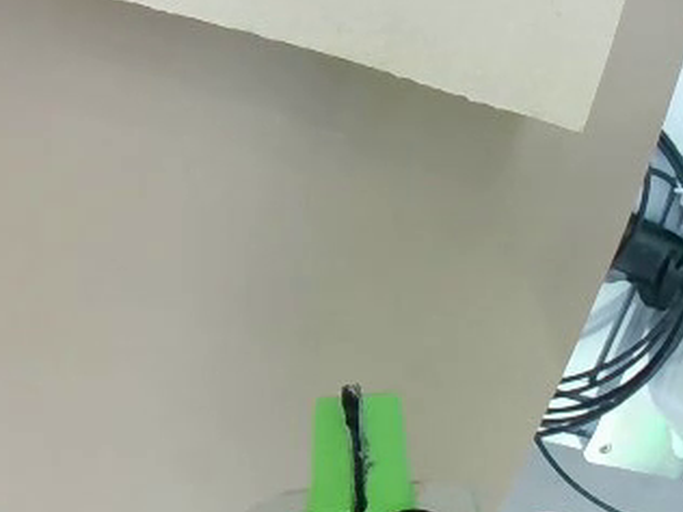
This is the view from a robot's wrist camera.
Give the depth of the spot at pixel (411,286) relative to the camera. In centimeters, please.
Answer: 39.8cm
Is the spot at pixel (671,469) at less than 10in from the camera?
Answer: no
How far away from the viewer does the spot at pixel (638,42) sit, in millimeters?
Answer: 350mm
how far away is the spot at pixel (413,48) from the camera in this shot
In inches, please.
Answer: 8.9in
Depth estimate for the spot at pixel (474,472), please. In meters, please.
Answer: 0.440m
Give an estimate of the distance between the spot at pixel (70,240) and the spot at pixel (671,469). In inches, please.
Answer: 19.6in
